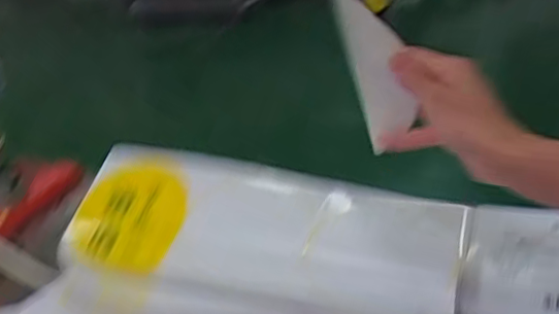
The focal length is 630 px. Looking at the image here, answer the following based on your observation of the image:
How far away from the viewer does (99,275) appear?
0.69m

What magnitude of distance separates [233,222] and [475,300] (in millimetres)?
263

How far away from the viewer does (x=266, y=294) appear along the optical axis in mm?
645

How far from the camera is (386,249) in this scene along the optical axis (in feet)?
1.93

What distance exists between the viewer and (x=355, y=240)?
601 millimetres

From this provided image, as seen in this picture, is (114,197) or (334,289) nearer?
(334,289)

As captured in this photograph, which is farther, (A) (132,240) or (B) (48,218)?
(B) (48,218)

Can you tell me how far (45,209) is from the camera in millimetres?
893

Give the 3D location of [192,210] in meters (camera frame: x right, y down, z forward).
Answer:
(-0.094, 0.060, 0.696)

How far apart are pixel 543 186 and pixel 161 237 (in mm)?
432

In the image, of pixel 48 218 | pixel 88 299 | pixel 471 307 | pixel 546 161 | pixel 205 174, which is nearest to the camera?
pixel 546 161

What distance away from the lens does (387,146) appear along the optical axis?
0.53 meters

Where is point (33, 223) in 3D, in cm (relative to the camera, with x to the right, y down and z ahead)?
(-32.7, 9.2, 87.4)

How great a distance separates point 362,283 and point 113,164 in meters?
0.34

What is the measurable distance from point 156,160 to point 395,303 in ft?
1.01

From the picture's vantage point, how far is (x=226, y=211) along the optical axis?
679 mm

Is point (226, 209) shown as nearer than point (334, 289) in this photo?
No

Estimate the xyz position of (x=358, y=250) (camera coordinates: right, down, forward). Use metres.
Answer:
(0.077, 0.091, 0.598)

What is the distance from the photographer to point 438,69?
1.491ft

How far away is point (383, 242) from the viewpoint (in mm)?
593

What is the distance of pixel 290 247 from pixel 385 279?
10.9 cm

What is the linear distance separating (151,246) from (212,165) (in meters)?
0.11

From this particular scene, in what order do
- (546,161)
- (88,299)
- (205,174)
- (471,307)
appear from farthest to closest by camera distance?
(205,174) → (88,299) → (471,307) → (546,161)
